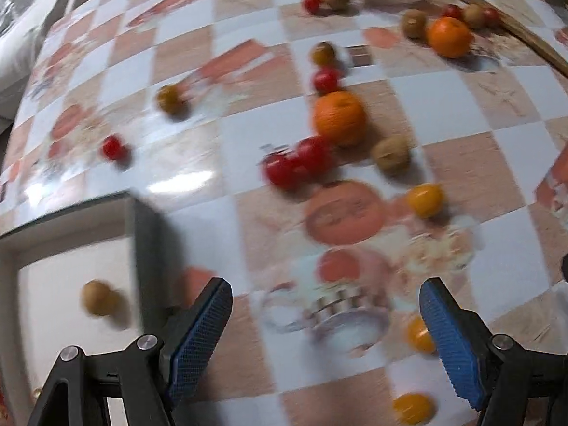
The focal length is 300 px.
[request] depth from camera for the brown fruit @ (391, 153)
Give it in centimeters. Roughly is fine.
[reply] That's 17 cm.
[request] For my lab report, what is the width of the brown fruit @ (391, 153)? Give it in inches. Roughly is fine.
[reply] Maybe 1 in.
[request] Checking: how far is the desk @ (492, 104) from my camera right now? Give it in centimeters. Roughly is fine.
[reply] 21 cm, roughly.
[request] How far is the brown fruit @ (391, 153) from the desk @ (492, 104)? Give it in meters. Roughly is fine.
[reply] 0.12 m or so.
